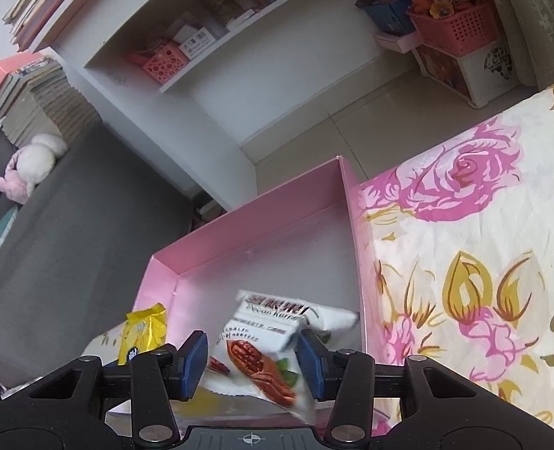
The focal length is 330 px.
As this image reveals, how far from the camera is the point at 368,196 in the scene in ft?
0.909

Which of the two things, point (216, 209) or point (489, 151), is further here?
point (216, 209)

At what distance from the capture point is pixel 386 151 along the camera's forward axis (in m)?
0.799

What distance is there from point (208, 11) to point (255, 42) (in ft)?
0.604

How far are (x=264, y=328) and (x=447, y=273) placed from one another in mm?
136

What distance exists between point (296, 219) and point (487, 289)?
0.602 ft

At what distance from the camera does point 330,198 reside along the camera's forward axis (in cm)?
28.7

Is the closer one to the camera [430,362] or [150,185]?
[430,362]

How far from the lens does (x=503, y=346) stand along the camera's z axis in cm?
14.0

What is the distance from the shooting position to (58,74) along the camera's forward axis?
77.1 centimetres

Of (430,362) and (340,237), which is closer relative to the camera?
(430,362)

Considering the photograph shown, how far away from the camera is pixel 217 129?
3.381 ft

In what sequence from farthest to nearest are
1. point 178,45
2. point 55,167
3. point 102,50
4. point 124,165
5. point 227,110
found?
point 227,110
point 124,165
point 178,45
point 55,167
point 102,50

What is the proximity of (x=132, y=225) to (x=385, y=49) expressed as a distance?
950 millimetres

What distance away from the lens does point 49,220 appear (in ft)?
1.914

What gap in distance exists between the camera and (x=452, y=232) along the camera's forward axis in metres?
0.206

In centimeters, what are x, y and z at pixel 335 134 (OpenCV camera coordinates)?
(18.2, -28.3, 98.7)

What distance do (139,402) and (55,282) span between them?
62.3 centimetres

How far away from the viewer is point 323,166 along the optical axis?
264 mm

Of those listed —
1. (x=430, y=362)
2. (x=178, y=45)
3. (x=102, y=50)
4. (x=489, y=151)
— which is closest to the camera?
(x=430, y=362)

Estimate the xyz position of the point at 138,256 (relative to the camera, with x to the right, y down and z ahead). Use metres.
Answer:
(-0.353, 0.076, 0.783)

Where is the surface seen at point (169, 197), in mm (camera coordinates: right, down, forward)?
(-351, -96, 1039)

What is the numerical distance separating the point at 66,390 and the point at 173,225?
0.953 meters
